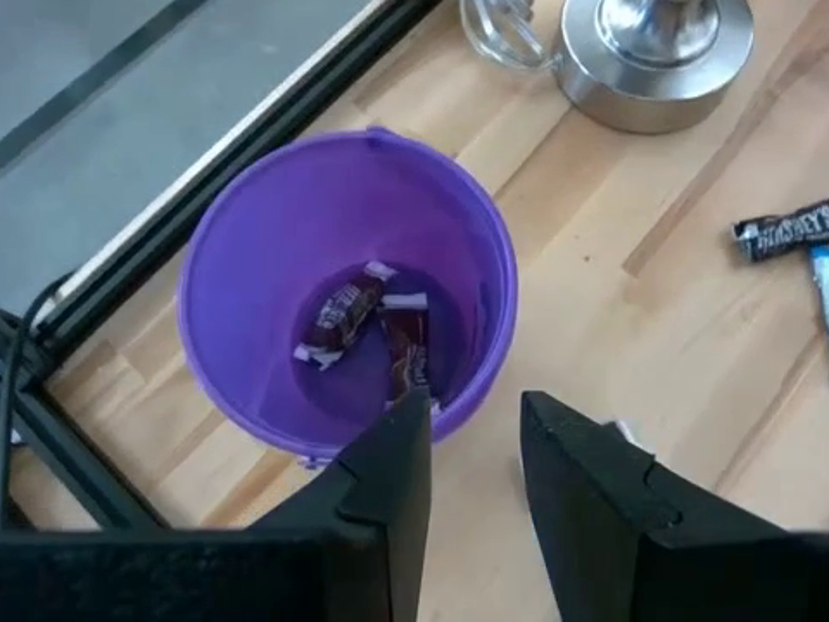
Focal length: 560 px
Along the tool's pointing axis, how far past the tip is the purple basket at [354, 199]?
209 millimeters

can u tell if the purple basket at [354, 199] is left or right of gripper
Left

